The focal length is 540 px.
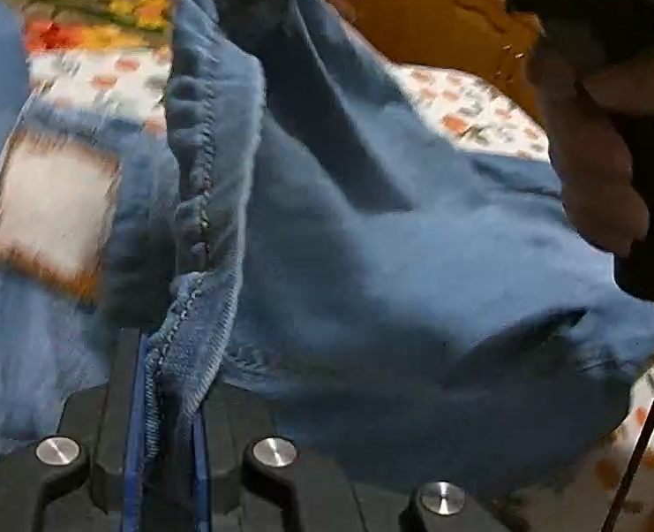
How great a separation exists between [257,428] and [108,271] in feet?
0.412

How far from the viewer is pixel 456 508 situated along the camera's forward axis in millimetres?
74

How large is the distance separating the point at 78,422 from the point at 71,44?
3.551 ft

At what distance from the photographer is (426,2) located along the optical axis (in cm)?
173.6

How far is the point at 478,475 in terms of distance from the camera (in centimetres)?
20.5

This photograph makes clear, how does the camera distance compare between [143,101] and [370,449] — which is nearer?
[370,449]

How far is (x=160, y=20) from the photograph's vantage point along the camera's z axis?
1.143 meters

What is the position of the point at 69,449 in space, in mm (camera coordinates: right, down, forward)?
(-37, 28, 72)

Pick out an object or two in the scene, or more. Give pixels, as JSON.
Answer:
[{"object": "jeans", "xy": [357, 239]}]

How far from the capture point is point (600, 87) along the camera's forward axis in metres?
0.141

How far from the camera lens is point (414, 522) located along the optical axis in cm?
7.3

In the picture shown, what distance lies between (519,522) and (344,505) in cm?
19.4

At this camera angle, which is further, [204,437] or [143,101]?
[143,101]

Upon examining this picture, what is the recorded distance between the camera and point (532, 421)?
8.57 inches

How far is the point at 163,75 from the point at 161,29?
0.831 m

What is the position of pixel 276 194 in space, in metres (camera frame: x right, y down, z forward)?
(-0.016, -0.023, 0.175)

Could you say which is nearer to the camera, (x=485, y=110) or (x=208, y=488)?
(x=208, y=488)

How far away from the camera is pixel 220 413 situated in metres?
0.089
